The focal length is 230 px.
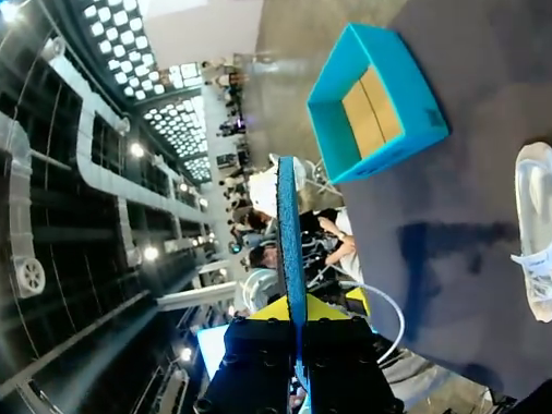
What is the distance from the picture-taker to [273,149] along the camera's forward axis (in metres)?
5.18

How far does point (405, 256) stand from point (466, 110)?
0.45 m

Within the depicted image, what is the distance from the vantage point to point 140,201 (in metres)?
6.25

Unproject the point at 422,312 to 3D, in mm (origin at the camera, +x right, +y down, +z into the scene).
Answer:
(431, 318, 532)

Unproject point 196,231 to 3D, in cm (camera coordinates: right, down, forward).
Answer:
(-287.0, 86.8, 794.4)

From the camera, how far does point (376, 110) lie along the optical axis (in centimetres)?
56.9

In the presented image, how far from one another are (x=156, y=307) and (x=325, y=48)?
734.7 cm

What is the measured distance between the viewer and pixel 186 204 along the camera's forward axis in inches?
308.39

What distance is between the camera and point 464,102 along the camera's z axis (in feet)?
0.96

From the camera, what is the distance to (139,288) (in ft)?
18.14

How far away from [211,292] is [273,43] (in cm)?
664.6

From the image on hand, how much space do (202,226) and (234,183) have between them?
199.5 cm

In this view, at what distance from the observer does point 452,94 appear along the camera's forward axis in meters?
0.32

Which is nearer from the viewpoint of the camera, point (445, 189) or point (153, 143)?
point (445, 189)

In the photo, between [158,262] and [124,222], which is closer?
[124,222]

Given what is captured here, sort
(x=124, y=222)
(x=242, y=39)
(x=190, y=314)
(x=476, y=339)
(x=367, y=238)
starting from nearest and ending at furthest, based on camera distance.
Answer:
(x=476, y=339) < (x=367, y=238) < (x=242, y=39) < (x=124, y=222) < (x=190, y=314)

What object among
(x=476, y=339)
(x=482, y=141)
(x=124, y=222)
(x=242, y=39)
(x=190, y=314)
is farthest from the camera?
(x=190, y=314)

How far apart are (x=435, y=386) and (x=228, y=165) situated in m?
7.68

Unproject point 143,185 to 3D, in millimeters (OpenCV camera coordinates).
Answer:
(-4475, -720, 6794)

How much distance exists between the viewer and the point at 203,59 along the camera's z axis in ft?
16.84

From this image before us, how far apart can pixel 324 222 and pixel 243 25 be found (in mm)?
5344

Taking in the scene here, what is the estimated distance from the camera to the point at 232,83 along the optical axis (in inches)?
256.43
